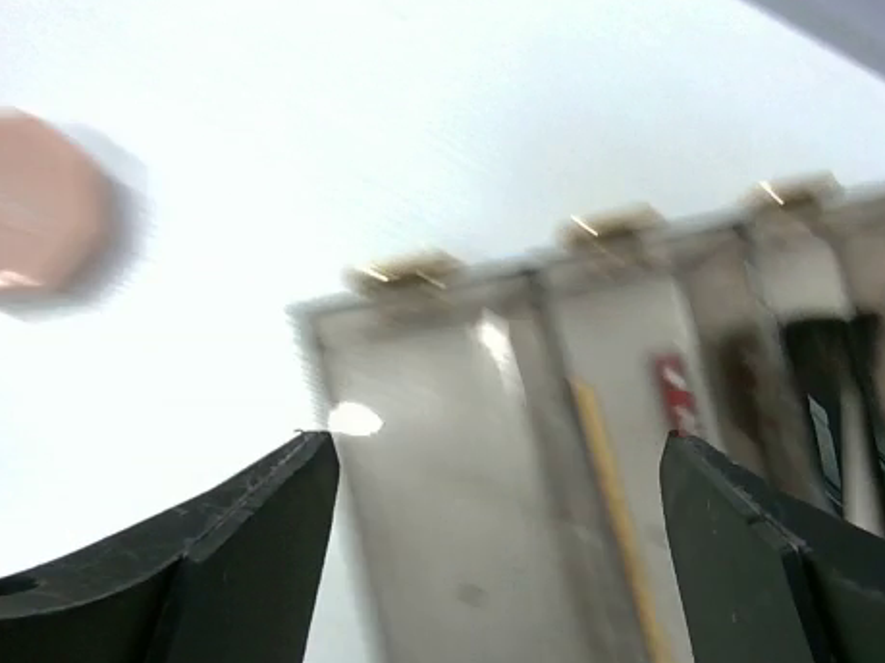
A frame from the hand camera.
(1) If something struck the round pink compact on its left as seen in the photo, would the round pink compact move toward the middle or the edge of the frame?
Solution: the middle
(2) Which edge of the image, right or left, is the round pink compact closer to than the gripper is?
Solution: left
